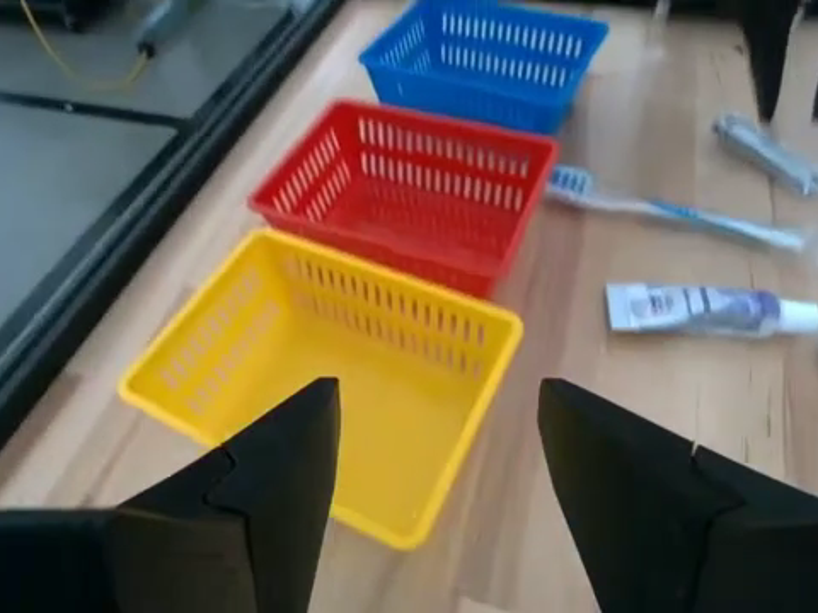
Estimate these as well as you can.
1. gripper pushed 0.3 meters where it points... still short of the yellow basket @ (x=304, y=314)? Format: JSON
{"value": false}
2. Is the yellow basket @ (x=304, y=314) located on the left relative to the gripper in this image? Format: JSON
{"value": true}
